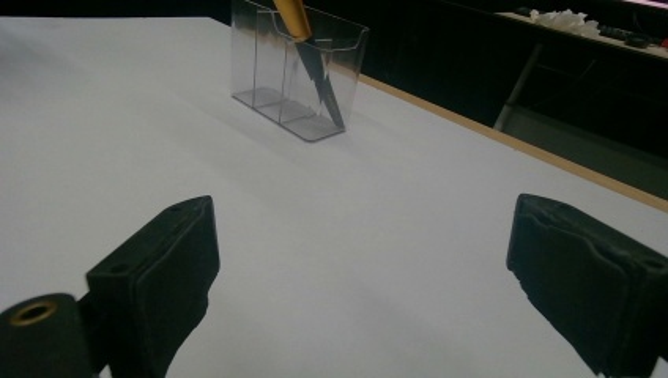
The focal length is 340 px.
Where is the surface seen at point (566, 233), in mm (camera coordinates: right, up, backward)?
(49, -9, -71)

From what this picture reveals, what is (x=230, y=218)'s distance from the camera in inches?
8.74

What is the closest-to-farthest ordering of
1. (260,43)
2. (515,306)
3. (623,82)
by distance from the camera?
(515,306) → (260,43) → (623,82)

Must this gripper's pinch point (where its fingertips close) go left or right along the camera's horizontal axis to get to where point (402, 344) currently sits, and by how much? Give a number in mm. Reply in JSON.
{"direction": "right", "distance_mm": 26}

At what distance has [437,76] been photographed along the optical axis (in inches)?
66.70

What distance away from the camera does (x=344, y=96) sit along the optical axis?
0.327m

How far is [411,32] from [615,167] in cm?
106.3

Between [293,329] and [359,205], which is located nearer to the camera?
[293,329]

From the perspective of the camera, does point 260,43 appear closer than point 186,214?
No

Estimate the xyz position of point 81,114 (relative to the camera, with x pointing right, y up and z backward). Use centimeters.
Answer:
(-21.4, 6.5, -28.9)

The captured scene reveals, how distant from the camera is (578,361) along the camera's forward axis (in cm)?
18.3

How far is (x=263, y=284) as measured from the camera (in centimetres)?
18.5

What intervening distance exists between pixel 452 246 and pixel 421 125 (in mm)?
212

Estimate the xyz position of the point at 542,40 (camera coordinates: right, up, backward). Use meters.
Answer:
(0.600, 0.428, -0.967)

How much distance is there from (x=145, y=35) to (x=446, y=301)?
0.526 metres

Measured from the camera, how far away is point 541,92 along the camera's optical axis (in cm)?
159.3

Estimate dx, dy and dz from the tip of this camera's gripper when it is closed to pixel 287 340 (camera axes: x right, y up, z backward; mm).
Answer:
(-30, -64, -50)

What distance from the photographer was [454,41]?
1583 millimetres

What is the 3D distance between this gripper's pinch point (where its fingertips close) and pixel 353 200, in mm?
152

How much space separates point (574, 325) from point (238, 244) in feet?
0.563

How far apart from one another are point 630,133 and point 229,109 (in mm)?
1875

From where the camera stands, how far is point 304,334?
16.6 centimetres

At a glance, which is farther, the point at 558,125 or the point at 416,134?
the point at 558,125

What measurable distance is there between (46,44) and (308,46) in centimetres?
33.1

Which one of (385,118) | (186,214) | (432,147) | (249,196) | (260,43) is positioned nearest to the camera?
(186,214)

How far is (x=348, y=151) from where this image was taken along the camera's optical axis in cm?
32.4

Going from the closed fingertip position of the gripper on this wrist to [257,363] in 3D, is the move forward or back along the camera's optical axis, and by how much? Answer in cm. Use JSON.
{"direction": "forward", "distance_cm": 3.9}
